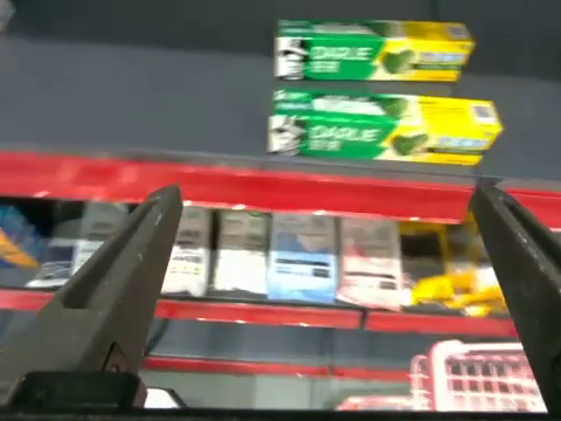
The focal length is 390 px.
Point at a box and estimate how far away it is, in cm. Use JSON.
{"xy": [365, 50], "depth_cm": 35.3}
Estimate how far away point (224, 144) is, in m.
0.324
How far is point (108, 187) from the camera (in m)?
0.322
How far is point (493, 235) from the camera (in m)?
0.114
